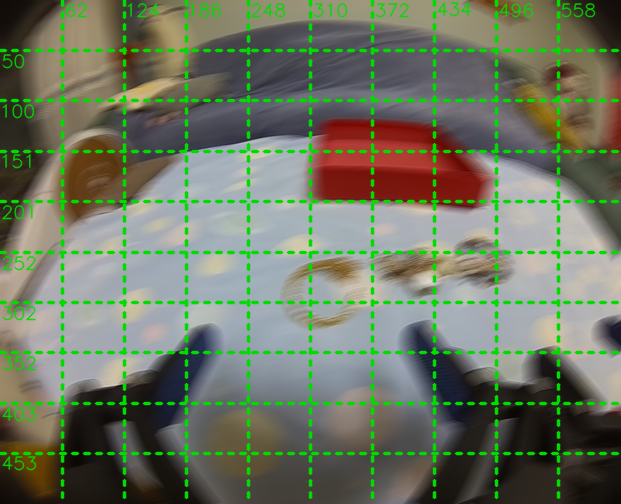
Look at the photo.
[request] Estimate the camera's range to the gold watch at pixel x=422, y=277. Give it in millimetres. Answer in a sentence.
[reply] It's about 201 mm away.
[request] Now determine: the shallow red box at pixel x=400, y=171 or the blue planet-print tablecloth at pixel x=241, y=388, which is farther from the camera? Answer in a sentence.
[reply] The farther one is the shallow red box.
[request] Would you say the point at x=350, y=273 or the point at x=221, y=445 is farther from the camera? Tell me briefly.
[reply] The point at x=350, y=273, by depth.
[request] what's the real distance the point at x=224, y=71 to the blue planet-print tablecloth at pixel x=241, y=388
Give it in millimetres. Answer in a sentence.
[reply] I'd say 1675 mm.
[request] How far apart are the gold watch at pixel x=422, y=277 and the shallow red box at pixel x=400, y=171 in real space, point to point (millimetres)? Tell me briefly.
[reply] ~136 mm
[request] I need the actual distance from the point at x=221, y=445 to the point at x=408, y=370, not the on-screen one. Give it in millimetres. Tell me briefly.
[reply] Roughly 144 mm.
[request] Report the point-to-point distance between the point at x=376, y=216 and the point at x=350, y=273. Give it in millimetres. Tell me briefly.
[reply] Somewhere around 105 mm.
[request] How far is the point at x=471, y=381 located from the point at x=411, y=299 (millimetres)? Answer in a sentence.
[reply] It comes to 138 mm.
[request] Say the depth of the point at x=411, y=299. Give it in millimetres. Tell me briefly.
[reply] 196 mm, roughly.
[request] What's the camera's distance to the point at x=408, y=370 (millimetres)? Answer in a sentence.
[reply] It's roughly 153 mm from the lens.
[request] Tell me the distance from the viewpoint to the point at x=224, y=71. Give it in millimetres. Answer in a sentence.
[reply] Its depth is about 1097 mm.
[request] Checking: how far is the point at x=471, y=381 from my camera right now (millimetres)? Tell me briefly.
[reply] Depth: 62 mm.
